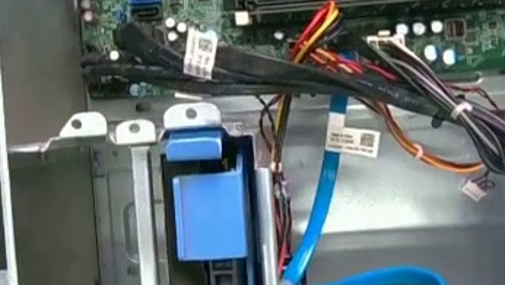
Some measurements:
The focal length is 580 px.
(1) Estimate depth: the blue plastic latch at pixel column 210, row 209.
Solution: 17.6 cm.
